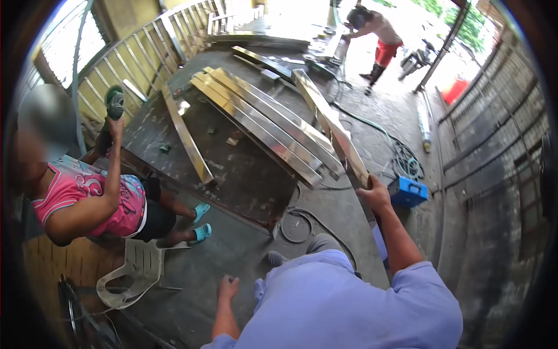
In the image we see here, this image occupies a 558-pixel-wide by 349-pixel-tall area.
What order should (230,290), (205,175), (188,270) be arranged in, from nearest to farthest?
1. (230,290)
2. (205,175)
3. (188,270)

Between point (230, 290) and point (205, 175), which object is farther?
point (205, 175)

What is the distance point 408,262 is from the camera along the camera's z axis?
12.80 inches

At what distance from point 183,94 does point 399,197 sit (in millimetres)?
1889

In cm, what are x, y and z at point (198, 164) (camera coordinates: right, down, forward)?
(-37.4, -5.8, 72.9)

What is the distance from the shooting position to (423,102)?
205.4 cm

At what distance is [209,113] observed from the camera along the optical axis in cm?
87.5

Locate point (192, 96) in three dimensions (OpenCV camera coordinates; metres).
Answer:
(-0.580, -0.520, 0.961)

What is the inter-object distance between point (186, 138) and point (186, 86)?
21.42 inches

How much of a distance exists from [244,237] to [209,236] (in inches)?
11.81

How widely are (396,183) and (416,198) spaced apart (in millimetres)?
284

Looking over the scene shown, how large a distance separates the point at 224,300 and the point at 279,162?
0.568 m

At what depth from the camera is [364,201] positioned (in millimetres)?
513

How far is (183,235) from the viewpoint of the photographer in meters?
1.202

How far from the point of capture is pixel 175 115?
32.27 inches

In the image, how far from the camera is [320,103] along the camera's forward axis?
630mm

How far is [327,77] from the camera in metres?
1.011

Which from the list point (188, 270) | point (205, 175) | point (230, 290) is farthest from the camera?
point (188, 270)

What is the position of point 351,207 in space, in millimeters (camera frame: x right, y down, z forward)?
(574, 249, 1418)

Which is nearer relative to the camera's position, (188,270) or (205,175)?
(205,175)

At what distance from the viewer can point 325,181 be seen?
150.3 cm

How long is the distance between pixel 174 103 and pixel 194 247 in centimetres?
111.9
